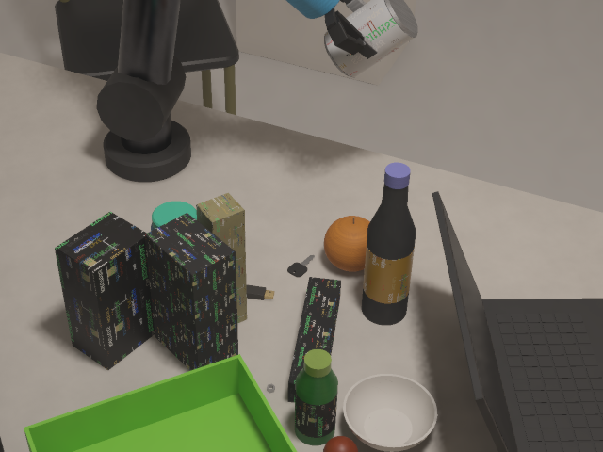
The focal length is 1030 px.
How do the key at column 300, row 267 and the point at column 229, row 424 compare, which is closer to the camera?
the point at column 229, row 424

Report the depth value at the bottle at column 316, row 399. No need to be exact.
1.1 m

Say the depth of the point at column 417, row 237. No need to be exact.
1.5 m

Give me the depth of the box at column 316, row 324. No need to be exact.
1.3 m

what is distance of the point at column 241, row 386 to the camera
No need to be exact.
1.2 m

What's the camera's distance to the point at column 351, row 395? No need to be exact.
1.2 m

